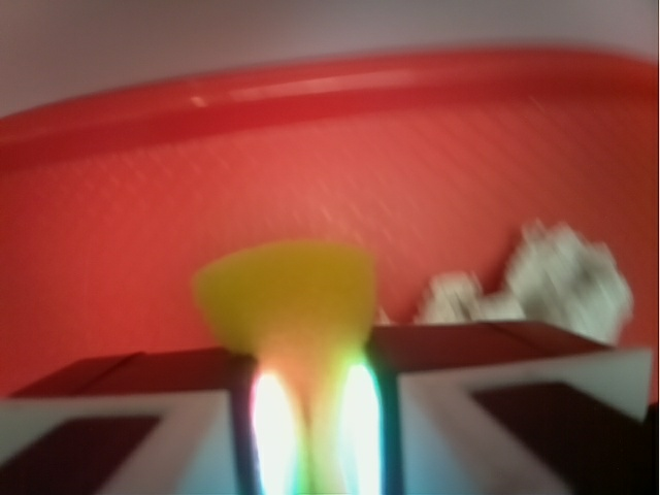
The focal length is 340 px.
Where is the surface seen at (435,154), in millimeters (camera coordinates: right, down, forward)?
(48, -39, 132)

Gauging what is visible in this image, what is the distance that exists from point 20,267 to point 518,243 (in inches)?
8.15

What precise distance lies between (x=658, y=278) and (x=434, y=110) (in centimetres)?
12.6

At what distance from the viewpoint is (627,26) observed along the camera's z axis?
119mm

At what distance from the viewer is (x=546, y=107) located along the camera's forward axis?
131mm

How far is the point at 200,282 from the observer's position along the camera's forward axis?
5.30 inches

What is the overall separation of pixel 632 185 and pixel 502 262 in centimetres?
7.0

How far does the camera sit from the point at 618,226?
0.440 ft

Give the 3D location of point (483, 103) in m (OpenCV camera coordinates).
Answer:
(0.067, -0.059, 0.131)

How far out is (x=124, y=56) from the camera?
4.75 inches

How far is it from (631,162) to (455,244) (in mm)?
88

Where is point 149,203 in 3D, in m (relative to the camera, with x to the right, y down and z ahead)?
(-0.065, -0.019, 0.133)

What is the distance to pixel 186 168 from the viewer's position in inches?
5.22

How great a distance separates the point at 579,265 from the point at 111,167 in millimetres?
182

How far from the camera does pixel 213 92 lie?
0.402 ft

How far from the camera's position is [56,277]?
135mm

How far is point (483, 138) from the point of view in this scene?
132 mm

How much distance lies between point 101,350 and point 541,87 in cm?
20.8
